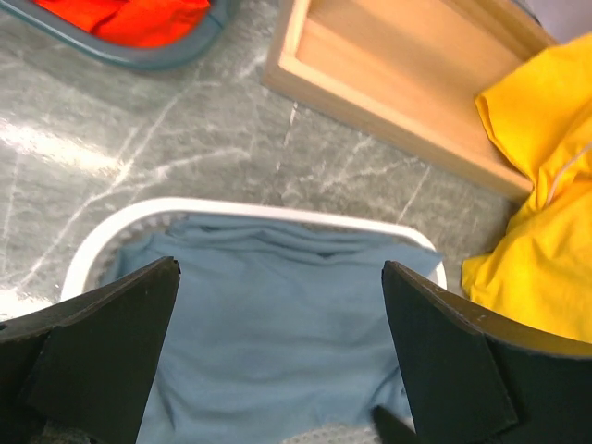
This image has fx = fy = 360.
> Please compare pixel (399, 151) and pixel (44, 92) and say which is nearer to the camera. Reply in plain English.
Looks like pixel (44, 92).
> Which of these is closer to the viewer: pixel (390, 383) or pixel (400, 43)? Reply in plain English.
Pixel (390, 383) is the nearer one.
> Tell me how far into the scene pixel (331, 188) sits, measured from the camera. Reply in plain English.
Around 0.428 metres.
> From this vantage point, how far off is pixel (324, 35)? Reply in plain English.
Around 0.413 metres.
